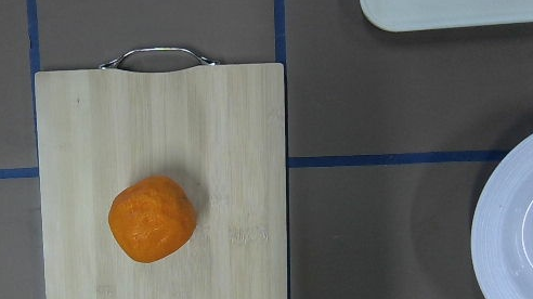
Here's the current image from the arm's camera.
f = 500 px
Q1. To move the round plate located at (519,234) toward the middle of the image, do I slide it left or right?
A1. left

Q2. Suppose a robot must pull the round plate located at (519,234), not push it, so it lines up with the image centre. Which side of the round plate located at (519,234) should the gripper hold, left or right?
A2. left

